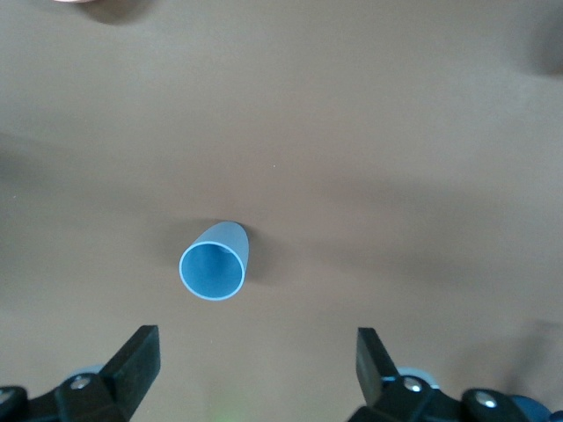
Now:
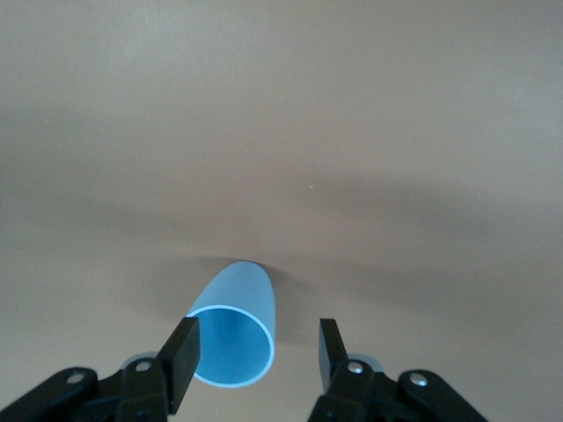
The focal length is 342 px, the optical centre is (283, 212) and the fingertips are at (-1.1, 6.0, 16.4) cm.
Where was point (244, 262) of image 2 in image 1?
[228, 222]
